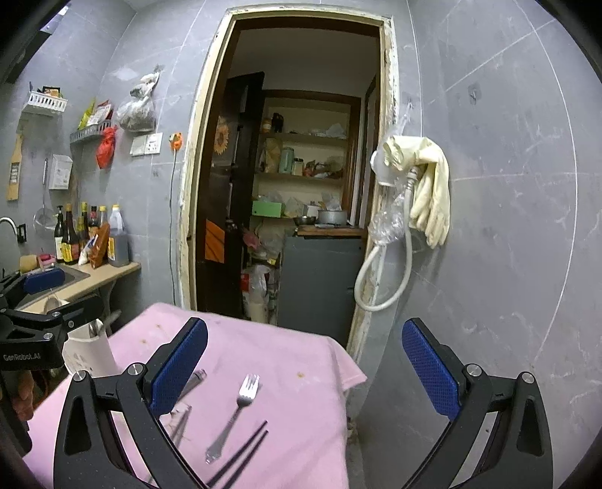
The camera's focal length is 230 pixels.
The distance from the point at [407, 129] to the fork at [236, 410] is 87.6 cm.
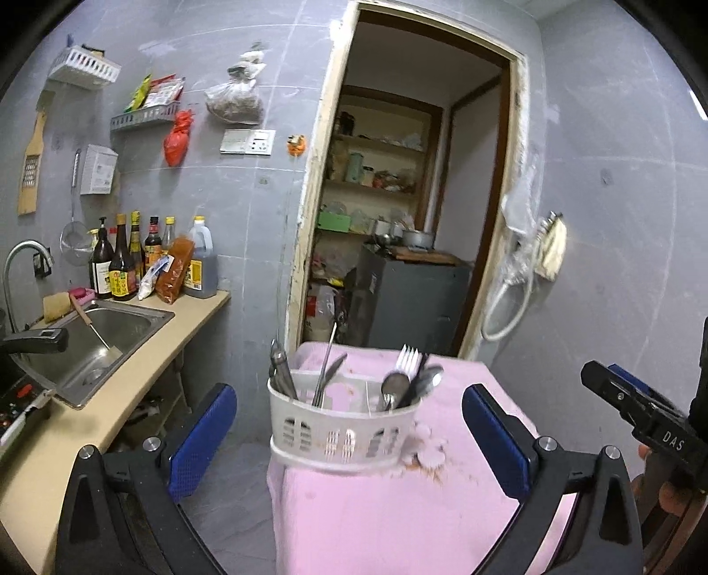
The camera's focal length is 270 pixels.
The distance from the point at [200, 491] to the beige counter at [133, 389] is 76.5 cm.
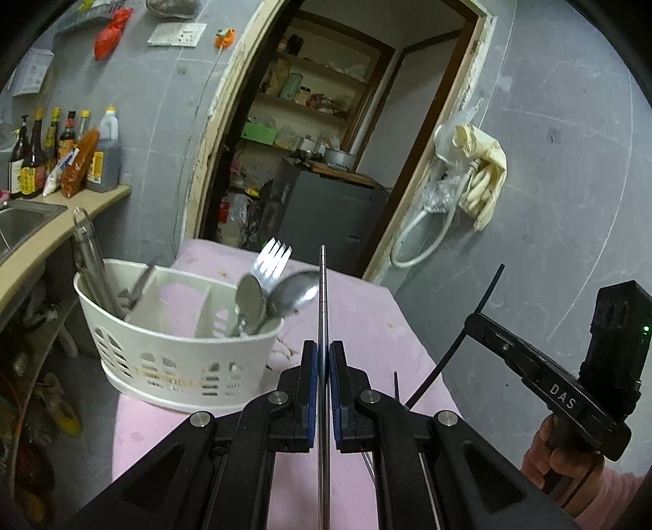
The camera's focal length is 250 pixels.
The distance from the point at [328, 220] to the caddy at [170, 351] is 110.5 cm.
